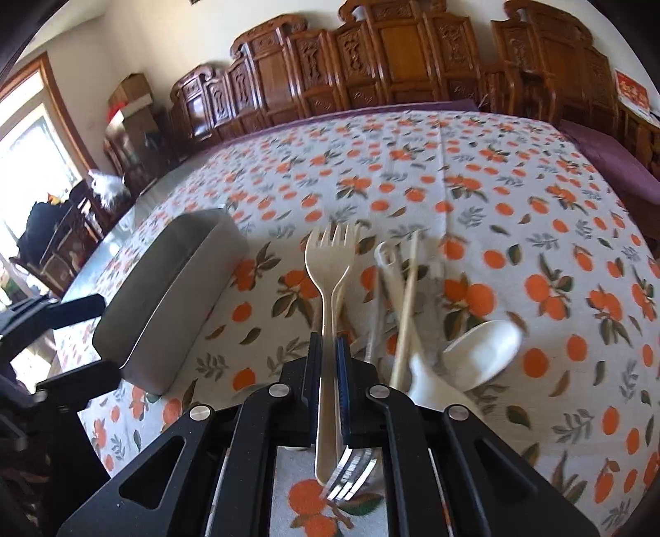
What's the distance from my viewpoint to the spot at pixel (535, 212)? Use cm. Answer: Its depth is about 19.6 cm.
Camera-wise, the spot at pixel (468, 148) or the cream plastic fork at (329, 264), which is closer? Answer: The nearer one is the cream plastic fork at (329, 264).
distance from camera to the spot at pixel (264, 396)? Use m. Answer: 0.075 m.
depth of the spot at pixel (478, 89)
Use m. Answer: Close to 0.737 m.
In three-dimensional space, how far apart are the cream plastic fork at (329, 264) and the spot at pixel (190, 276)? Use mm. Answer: roughly 137 mm
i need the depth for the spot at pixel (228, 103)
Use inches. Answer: The spot at pixel (228, 103) sits about 49.2 in away.
